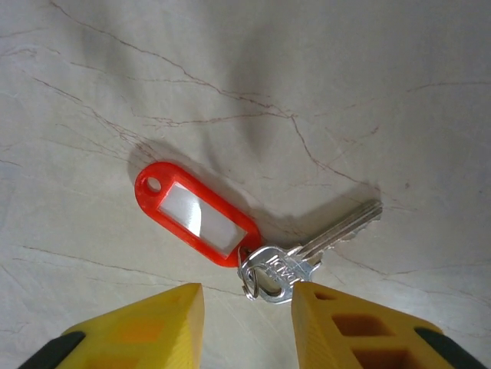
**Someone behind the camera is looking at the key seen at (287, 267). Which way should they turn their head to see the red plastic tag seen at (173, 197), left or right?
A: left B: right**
A: left

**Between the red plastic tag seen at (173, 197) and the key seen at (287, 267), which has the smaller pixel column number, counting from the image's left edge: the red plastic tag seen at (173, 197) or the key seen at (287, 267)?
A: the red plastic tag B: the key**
A: the red plastic tag

